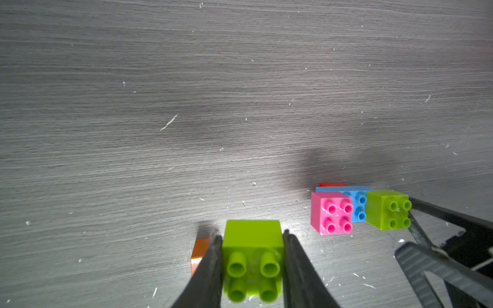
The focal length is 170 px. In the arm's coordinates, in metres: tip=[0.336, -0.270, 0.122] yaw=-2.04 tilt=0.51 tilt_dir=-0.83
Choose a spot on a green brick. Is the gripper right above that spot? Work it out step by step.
Green brick: pixel (252, 243)
Where the gripper would land: (250, 246)
Offset right in the picture ≈ -0.001 m
Offset up in the picture ≈ 0.009 m
Picture right, in the arm's axes = (cos(yaw), sin(yaw)) = (cos(-2.04), sin(-2.04)) = (-0.452, -0.892)
Picture up, in the arm's axes = (-sin(yaw), cos(yaw)) = (0.892, -0.452)
Move = offset right × picture right + offset up × picture up = -0.001 × (-0.452, -0.892) + 0.009 × (0.892, -0.452) = (0.008, -0.003) m
New position = tip + move = (0.336, -0.270) + (0.008, -0.003) = (0.344, -0.273) m
Distance to move = √(0.008² + (-0.003)²) = 0.009 m
Lined up (within 0.02 m)? 0.009 < 0.02, so yes
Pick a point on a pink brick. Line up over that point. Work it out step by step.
Pink brick: pixel (331, 204)
Where the gripper would land: (250, 246)
Offset right in the picture ≈ 0.080 m
Offset up in the picture ≈ 0.004 m
Picture right, in the arm's axes = (cos(yaw), sin(yaw)) = (cos(-2.04), sin(-2.04)) = (-0.452, -0.892)
Picture up, in the arm's axes = (-sin(yaw), cos(yaw)) = (0.892, -0.452)
Move = offset right × picture right + offset up × picture up = 0.080 × (-0.452, -0.892) + 0.004 × (0.892, -0.452) = (-0.033, -0.073) m
New position = tip + move = (0.336, -0.270) + (-0.033, -0.073) = (0.303, -0.343) m
Distance to move = √((-0.033)² + (-0.073)²) = 0.080 m
Lined up before moving (within 0.02 m)? 0.080 ≥ 0.02, so no
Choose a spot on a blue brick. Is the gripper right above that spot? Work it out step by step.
Blue brick: pixel (357, 191)
Where the gripper would land: (250, 246)
Offset right in the picture ≈ 0.121 m
Offset up in the picture ≈ 0.010 m
Picture right, in the arm's axes = (cos(yaw), sin(yaw)) = (cos(-2.04), sin(-2.04)) = (-0.452, -0.892)
Picture up, in the arm's axes = (-sin(yaw), cos(yaw)) = (0.892, -0.452)
Move = offset right × picture right + offset up × picture up = 0.121 × (-0.452, -0.892) + 0.010 × (0.892, -0.452) = (-0.046, -0.112) m
New position = tip + move = (0.336, -0.270) + (-0.046, -0.112) = (0.290, -0.382) m
Distance to move = √((-0.046)² + (-0.112)²) = 0.121 m
Lined up (within 0.02 m)? 0.121 ≥ 0.02, so no
